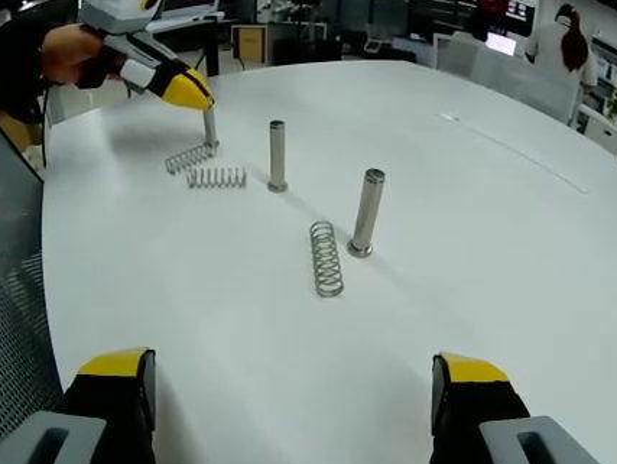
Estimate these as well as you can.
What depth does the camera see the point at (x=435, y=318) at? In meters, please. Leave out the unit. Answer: 0.164
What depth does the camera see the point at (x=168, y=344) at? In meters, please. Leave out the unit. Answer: 0.140
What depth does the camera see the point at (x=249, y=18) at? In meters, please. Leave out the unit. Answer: 4.559
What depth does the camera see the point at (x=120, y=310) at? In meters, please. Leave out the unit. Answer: 0.152
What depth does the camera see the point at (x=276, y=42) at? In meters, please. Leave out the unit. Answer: 4.147
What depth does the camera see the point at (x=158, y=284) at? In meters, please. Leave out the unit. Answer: 0.170
